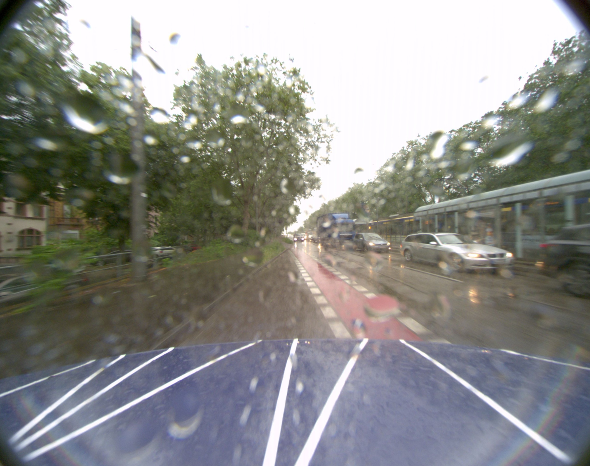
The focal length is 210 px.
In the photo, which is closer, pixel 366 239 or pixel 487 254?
pixel 487 254

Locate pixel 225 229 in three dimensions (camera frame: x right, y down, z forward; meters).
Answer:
(-24.92, -1.90, 72.46)

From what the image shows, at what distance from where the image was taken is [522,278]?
6863mm

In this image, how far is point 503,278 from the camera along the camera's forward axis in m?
6.70

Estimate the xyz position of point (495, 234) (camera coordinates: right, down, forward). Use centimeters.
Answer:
(834, -5, 867)

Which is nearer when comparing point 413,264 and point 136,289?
point 136,289

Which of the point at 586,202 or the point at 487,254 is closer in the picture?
the point at 487,254

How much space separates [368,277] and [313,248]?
1478cm

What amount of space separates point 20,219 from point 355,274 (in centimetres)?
3471

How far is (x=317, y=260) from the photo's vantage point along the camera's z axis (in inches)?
493

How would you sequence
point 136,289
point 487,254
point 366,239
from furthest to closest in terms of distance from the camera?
1. point 366,239
2. point 487,254
3. point 136,289

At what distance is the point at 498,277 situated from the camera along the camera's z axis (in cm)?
674

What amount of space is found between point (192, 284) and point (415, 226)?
1370 cm

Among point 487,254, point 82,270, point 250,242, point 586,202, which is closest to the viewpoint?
point 82,270

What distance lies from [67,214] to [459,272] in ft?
129

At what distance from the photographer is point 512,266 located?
6.59 metres

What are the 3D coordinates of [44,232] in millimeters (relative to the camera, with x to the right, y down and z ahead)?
(-29580, -345, 24368)

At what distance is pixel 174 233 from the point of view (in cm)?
2967

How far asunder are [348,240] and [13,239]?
112ft

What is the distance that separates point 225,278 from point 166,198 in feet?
53.2

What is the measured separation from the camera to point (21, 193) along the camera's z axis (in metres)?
12.1

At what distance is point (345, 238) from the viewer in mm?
21602

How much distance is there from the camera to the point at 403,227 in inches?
795
